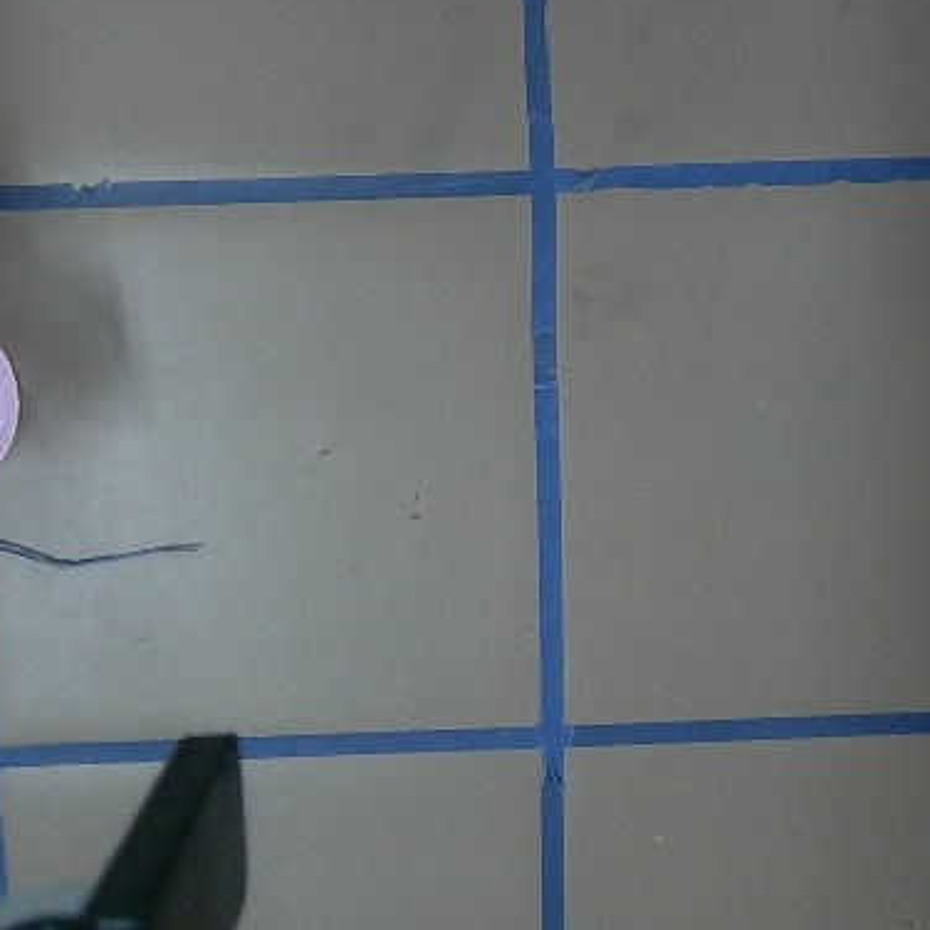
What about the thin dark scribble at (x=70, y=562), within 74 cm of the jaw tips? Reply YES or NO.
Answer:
YES
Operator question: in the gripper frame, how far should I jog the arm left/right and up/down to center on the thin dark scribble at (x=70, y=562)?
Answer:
19.4 cm left, 7.1 cm down
